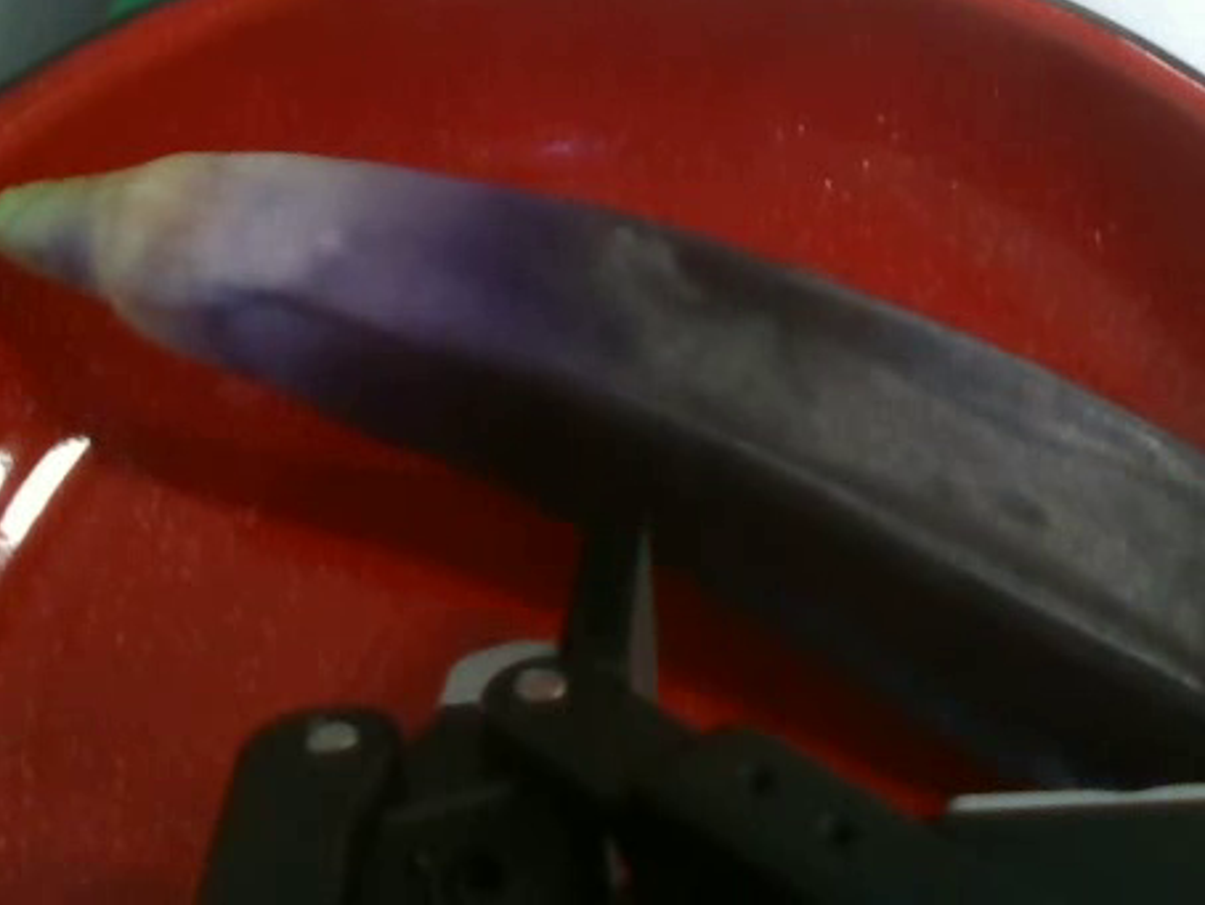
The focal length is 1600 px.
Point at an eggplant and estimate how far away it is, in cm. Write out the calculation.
Position in the image: (1081, 598)
Edges: (672, 561), (815, 277)
Span in the image = √((815 − 672)² + (561 − 277)²) = 318 px
Physical span ≈ 3.9 cm
Distance = focal length × physical span ÷ span in the image = 1600 × 3.9 ÷ 318 = 19.6 cm
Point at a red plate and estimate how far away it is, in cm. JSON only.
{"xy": [120, 558], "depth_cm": 21.9}
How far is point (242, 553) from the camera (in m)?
0.22
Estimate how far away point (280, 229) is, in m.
0.20
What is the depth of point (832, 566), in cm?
18.7
